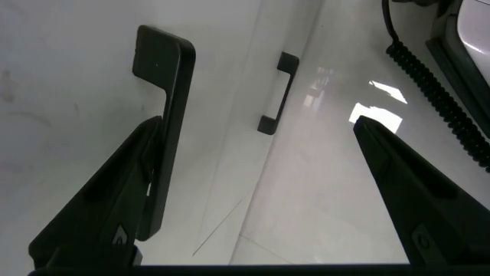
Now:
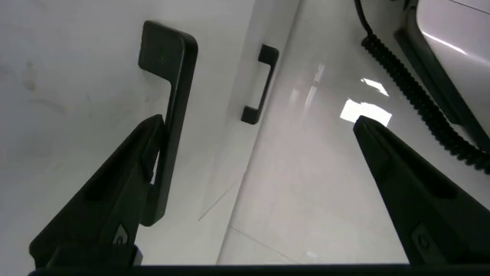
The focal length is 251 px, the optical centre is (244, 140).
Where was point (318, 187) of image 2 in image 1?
[331, 197]
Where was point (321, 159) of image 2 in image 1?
[335, 168]
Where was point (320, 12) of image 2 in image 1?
[338, 15]
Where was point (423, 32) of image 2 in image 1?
[463, 42]
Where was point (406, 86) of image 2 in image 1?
[432, 96]
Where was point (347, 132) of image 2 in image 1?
hidden
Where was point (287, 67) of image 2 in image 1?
[302, 73]
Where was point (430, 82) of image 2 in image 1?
[467, 96]
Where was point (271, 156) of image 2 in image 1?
[282, 164]
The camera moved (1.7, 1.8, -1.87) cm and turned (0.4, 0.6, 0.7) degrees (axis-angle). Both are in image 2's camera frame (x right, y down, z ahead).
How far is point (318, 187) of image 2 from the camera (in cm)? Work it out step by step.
In image 1: (331, 197)
Lens distortion: small
With the camera's turn undone = (331, 197) rotated by (-0.4, -0.6, -0.7) degrees = (329, 198)
Disparity in x = 329 - 318 = 11 px
Pixels from centre = 329 - 244 = 85 px
Depth = (focal length * move right - pixels from centre * move ahead) / disparity = (251 * 1.7 - 85 * (-1.87)) / 11 = (426.7 - (-158.95)) / 11 = 585.65 / 11 = 53.2 cm
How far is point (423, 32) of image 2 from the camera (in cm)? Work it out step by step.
In image 1: (463, 42)
Lens distortion: small
With the camera's turn undone = (463, 42) rotated by (-0.4, -0.6, -0.7) degrees = (457, 42)
Disparity in x = 457 - 423 = 34 px
Pixels from centre = 457 - 244 = 213 px
Depth = (focal length * move right - pixels from centre * move ahead) / disparity = (251 * 1.7 - 213 * (-1.87)) / 34 = (426.7 - (-398.31)) / 34 = 825.01 / 34 = 24.3 cm
